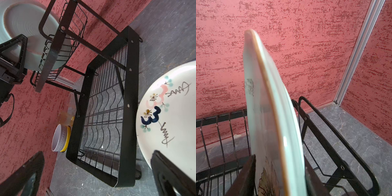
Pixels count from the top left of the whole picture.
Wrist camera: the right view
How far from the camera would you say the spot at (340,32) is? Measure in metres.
About 0.489 metres.

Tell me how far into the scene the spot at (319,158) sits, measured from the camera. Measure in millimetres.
About 426 millimetres.

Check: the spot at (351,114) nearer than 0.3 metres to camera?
No.

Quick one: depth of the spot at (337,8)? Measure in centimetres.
About 42.1 centimetres.

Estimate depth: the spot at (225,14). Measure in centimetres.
About 24.0 centimetres.

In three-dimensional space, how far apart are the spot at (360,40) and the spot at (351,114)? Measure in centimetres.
About 38.0 centimetres.

